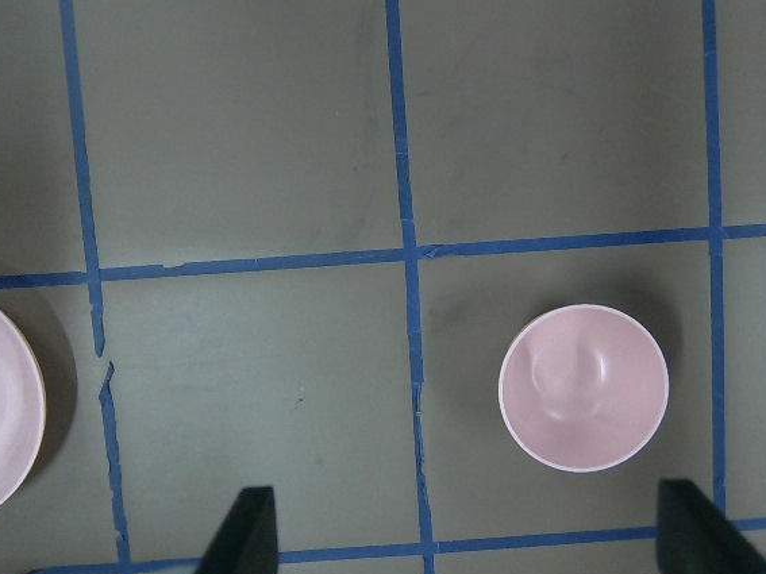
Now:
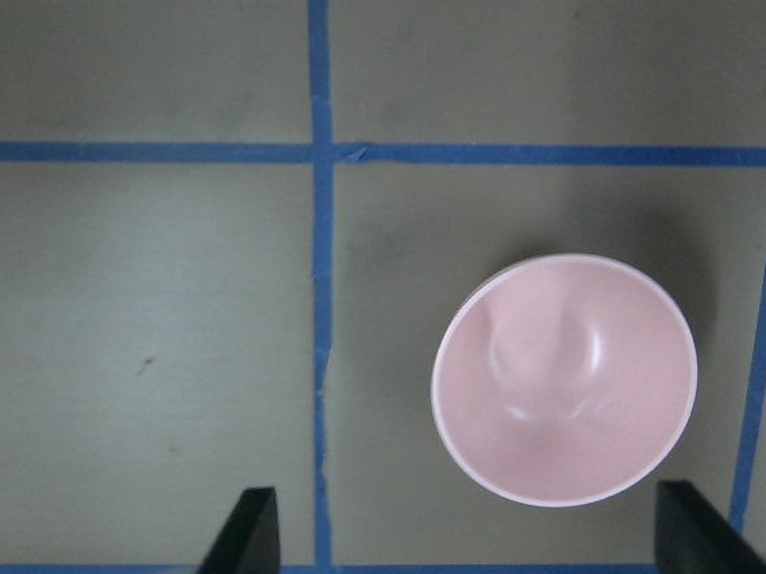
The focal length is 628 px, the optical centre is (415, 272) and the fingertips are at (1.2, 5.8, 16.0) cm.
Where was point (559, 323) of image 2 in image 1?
[576, 353]
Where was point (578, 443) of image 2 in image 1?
[597, 431]
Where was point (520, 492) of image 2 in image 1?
[563, 464]
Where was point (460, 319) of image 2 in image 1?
[510, 354]
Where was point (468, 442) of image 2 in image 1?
[525, 435]
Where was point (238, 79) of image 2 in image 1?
[354, 211]
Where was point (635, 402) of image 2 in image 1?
[632, 401]
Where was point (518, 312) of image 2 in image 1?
[547, 348]
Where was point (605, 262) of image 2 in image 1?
[602, 309]
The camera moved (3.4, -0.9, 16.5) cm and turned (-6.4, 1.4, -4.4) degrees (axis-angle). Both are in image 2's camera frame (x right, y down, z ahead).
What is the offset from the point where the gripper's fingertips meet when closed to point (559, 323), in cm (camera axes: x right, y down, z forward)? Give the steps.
In image 1: (576, 353)
Lens distortion: small
Corrected for the turn = (576, 353) rotated by (6.4, -1.4, 4.4) degrees = (554, 294)
Shift in y = 294 - 323 = -29 px
Pixels from centre = 294 - 272 = 22 px
Depth = (focal length × move down - pixels from centre × move ahead) / shift = (628 × (-0.9) - 22 × 16.5) / (-29) = (-565.2 - 363) / (-29) = -928.2 / (-29) = 32.0 cm
Right of the camera = (x - centre x) × depth / focal length = (559 - 415) × 32.0 / 628 = 7.3 cm
Down from the camera = (y - centre y) × depth / focal length = (323 - 272) × 32.0 / 628 = 2.6 cm
From the fingertips = (right, down, depth) - fingertips = (7.3, 2.6, 32.0) - (1.2, 5.8, 16.0) = (6.1, -3.2, 16.0) cm
Between the fingers? no
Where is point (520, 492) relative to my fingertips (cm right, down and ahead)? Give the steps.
In image 1: (563, 464)
Lens distortion: small
Corrected for the turn = (563, 464) rotated by (6.4, -1.4, 4.4) degrees = (531, 399)
Shift in y = 399 - 492 = -93 px
Pixels from centre = 399 - 272 = 127 px
Depth = (focal length × move down - pixels from centre × move ahead) / shift = (628 × (-0.9) - 127 × 16.5) / (-93) = (-565.2 - 2095.5) / (-93) = -2660.7 / (-93) = 28.6 cm
Right of the camera = (x - centre x) × depth / focal length = (520 - 415) × 28.6 / 628 = 4.8 cm
Down from the camera = (y - centre y) × depth / focal length = (492 - 272) × 28.6 / 628 = 10.0 cm
From the fingertips = (right, down, depth) - fingertips = (4.8, 10.0, 28.6) - (1.2, 5.8, 16.0) = (3.6, 4.2, 12.6) cm
Between the fingers? no
